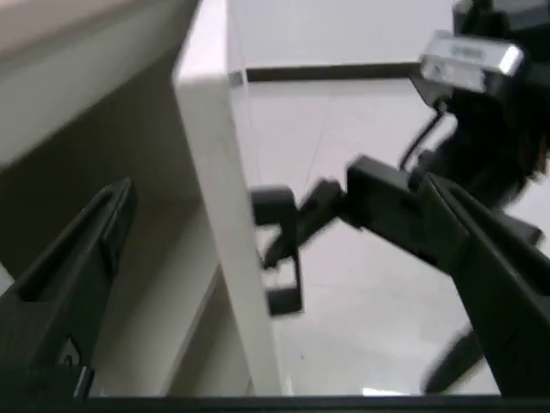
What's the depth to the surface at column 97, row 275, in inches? around 3.6 in
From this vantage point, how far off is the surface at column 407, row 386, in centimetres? around 76.5 cm
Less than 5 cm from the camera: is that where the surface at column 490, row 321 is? nope
